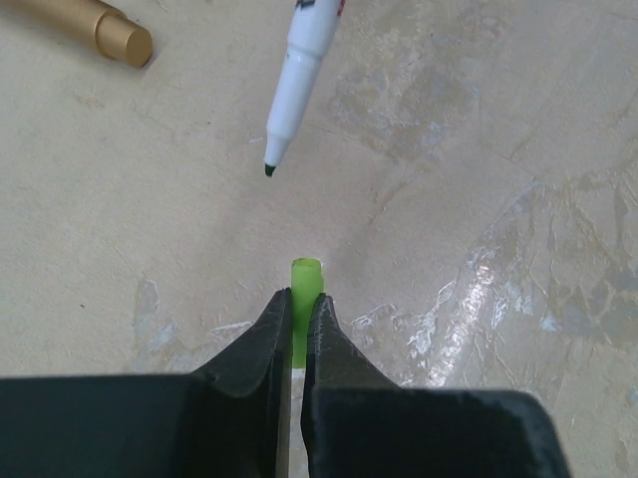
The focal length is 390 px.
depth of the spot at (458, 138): 241mm
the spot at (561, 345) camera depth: 209mm
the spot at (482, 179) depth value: 234mm
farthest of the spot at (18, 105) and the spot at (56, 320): the spot at (18, 105)
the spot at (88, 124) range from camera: 248mm
